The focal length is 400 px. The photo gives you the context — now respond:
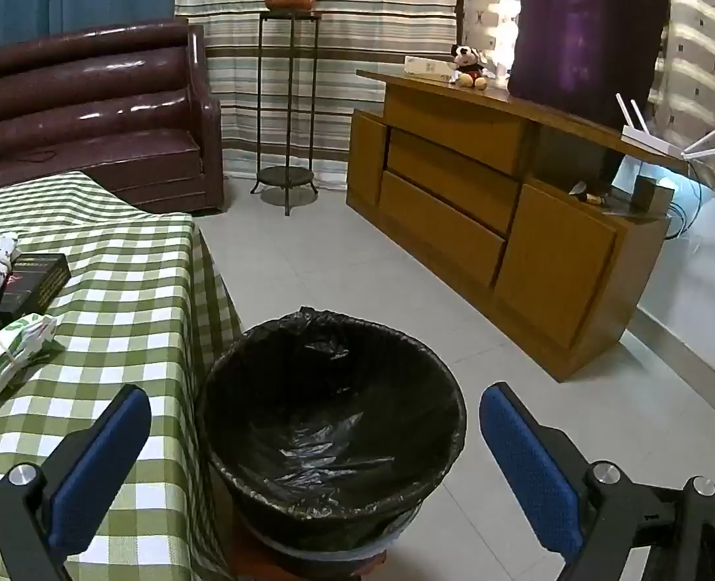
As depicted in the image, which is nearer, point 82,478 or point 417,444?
point 82,478

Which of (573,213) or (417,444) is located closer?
(417,444)

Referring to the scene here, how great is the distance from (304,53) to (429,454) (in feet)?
6.594

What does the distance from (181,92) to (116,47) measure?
48.8cm

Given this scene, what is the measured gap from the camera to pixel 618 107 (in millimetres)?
1064

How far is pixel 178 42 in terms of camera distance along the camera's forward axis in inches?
69.95

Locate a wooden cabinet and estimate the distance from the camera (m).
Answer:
(500, 219), 1.143 m

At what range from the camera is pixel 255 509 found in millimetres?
244

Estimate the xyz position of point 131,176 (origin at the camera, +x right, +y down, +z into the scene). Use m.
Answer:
(-0.969, -0.489, 1.502)

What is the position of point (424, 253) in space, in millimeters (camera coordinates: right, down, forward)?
(258, -141, 1531)

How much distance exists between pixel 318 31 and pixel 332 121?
50.5 cm

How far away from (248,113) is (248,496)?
2.206 meters

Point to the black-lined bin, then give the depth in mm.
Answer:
[332,430], 402 mm

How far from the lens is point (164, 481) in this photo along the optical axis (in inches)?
6.15

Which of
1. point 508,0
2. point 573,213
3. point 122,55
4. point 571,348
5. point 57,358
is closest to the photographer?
point 57,358

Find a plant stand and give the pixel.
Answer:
(289,114)

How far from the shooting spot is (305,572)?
0.353 metres

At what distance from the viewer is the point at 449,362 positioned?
111.6 centimetres

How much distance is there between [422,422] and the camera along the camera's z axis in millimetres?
343

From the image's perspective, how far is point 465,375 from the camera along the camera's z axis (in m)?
1.076
